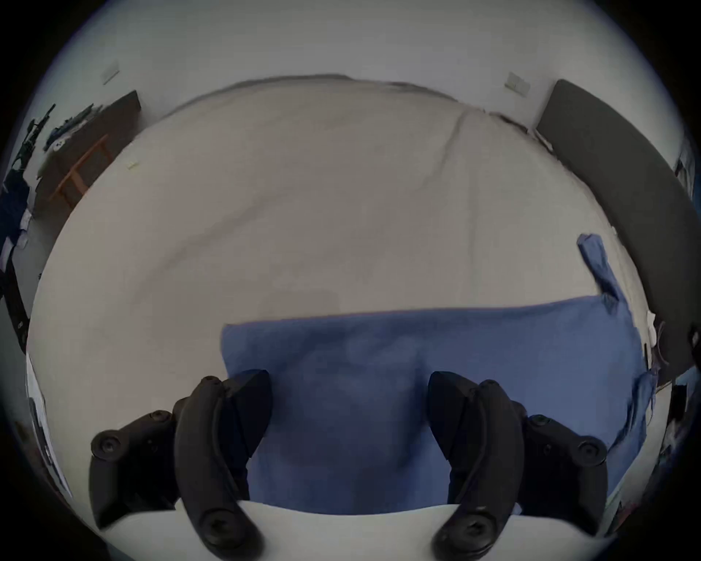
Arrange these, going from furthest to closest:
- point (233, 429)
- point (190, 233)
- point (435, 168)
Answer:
point (435, 168)
point (190, 233)
point (233, 429)

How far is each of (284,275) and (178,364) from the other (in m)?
0.087

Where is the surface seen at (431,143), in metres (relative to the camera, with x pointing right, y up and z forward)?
(0.116, 0.199, 0.243)

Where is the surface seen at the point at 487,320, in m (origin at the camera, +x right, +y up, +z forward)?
(0.093, -0.027, 0.120)

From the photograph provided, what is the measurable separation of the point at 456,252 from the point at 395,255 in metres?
0.051

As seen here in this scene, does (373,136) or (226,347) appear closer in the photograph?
(226,347)

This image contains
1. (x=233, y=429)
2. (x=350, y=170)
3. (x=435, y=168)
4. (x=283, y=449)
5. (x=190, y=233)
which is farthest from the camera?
(x=435, y=168)

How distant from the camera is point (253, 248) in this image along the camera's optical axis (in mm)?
129

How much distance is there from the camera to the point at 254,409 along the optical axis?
0.078 meters

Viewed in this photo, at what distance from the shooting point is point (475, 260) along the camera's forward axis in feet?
0.466

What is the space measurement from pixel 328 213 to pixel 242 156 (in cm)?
14.5

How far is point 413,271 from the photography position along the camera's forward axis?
13.1 cm

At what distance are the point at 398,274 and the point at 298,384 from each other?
0.088m

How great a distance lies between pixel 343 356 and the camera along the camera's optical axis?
0.106 m

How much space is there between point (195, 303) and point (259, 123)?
0.298m

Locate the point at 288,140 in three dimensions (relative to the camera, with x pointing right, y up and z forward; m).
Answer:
(-0.076, 0.173, 0.209)

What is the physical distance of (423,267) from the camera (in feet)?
0.437

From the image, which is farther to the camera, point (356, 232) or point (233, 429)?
point (356, 232)

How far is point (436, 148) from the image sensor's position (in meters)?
0.235

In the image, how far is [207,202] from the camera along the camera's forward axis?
0.486 ft

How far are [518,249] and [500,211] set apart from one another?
0.052 meters

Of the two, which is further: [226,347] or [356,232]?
[356,232]

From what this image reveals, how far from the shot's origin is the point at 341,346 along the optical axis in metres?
0.107
